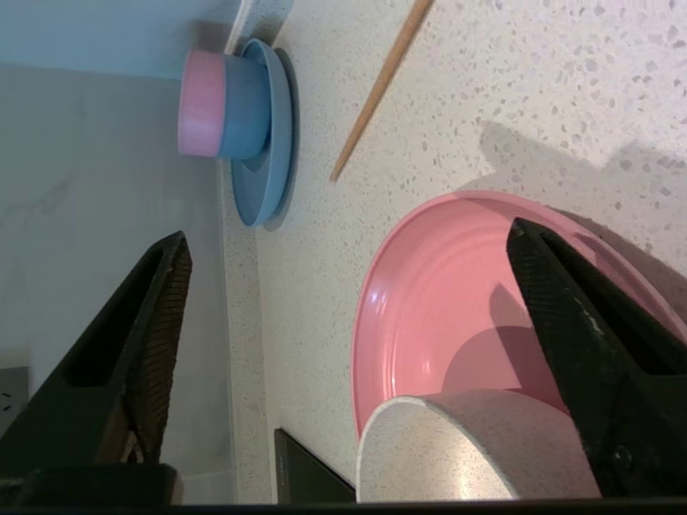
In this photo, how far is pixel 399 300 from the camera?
26.4 centimetres

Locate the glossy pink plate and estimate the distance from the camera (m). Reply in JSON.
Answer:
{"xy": [438, 307], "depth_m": 0.241}

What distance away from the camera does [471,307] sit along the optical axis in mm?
223

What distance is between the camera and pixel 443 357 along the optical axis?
244 millimetres

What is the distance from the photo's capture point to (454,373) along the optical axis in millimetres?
238

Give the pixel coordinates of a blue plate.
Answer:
[267,178]

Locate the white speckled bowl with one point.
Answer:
(452, 450)
